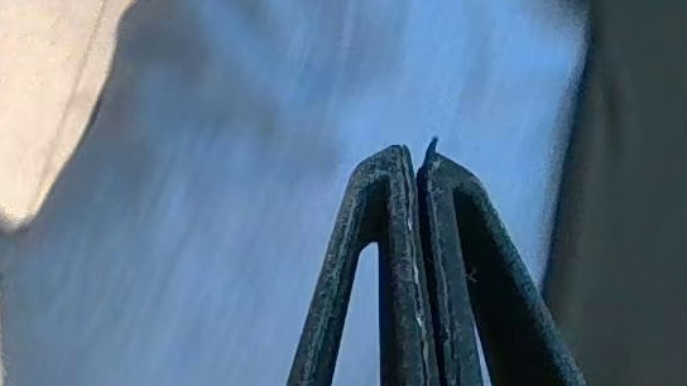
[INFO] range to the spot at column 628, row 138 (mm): 367
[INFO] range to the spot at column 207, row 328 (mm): 335
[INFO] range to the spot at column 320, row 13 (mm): 335
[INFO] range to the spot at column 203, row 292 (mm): 333
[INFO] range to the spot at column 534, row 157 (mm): 346
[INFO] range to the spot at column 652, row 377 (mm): 374
